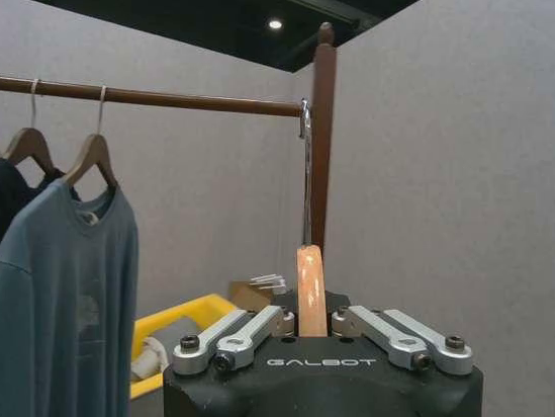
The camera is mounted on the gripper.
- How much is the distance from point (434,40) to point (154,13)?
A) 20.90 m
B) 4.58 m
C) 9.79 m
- B
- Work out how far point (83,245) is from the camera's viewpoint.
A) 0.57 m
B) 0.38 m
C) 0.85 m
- A
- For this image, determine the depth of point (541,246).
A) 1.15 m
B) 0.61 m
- A
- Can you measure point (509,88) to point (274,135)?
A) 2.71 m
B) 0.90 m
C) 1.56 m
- C
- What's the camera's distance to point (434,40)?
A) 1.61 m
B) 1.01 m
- A
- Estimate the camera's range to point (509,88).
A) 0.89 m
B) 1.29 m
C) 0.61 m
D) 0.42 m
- B
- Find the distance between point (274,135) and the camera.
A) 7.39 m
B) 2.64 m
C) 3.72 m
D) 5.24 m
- B
